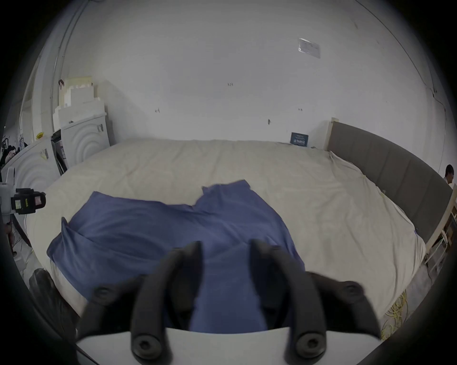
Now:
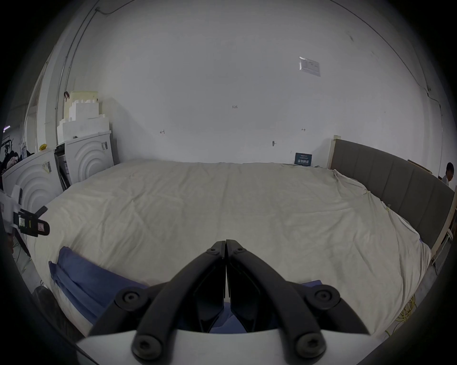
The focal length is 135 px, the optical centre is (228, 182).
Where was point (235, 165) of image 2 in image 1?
[229, 142]
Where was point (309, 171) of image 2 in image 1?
[304, 151]
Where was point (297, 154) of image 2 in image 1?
[293, 134]
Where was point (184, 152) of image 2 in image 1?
[179, 130]
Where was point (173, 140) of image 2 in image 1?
[168, 119]
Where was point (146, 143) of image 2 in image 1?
[141, 123]
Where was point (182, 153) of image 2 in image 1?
[177, 131]
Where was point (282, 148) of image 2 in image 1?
[278, 127]
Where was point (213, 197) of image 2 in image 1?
[204, 170]
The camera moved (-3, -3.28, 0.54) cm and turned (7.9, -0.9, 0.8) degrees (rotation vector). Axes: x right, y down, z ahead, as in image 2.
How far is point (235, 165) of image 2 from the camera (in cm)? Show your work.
In image 1: (229, 142)
Lens distortion: small
Corrected for the turn = (229, 142) rotated by (-7.9, 0.9, -0.8) degrees = (231, 162)
Shift in x = 231 - 235 = -4 px, too small to triangulate
Depth ~ 99.7 cm
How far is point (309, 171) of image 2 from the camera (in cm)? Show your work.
In image 1: (304, 151)
Lens distortion: too large to triangulate
Depth ~ 90.5 cm
